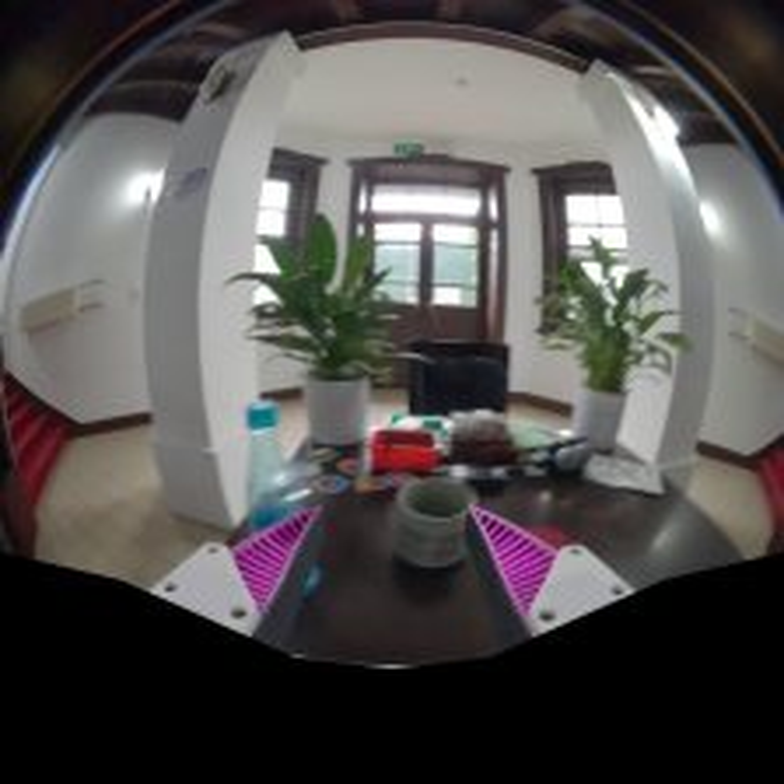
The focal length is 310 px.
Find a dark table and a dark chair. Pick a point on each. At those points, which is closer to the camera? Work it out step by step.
Dark table: at (369, 603), depth: about 28.8 cm
Dark chair: at (453, 376), depth: about 124.3 cm
Depths: 28.8 < 124.3
Closer: dark table
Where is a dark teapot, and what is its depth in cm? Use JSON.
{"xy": [484, 435], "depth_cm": 64.8}
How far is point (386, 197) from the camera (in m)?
3.331
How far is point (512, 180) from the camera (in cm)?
276.1
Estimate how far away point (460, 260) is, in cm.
347.5
